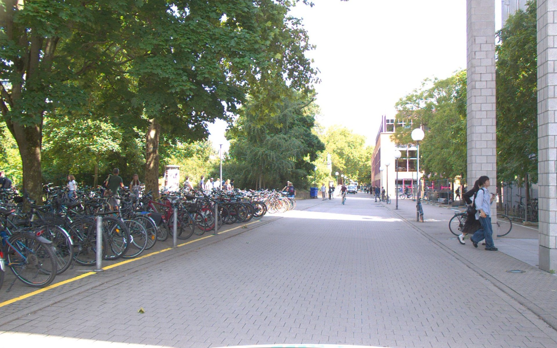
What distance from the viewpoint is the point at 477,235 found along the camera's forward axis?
13.1 metres

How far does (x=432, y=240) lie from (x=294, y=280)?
705cm

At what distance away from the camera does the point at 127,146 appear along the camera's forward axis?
30.9 meters

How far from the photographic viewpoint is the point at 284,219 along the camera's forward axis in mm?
19710

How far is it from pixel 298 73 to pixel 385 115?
5483 cm

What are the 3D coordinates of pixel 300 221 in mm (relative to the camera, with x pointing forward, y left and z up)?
(18798, -704, -1942)

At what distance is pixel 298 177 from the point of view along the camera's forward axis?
58.5m

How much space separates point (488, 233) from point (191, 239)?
718 centimetres

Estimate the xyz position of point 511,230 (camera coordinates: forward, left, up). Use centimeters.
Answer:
(1517, -739, -184)

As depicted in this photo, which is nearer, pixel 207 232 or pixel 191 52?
pixel 191 52

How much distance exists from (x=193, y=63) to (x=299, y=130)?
1651 inches

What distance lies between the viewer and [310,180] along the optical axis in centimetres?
6018

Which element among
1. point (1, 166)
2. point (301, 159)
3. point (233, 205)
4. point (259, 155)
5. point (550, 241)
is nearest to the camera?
point (550, 241)

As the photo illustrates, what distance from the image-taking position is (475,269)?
27.7 ft

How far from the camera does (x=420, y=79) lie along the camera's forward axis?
52230mm

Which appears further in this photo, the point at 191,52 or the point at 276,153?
the point at 276,153

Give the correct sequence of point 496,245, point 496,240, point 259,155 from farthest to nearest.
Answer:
point 259,155 > point 496,240 > point 496,245

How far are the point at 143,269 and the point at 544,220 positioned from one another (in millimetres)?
6904

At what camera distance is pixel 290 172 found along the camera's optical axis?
174 feet

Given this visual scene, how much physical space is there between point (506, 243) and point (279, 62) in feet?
26.5

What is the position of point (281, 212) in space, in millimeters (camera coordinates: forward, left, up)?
(24690, 71, -2069)

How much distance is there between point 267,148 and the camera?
139 feet
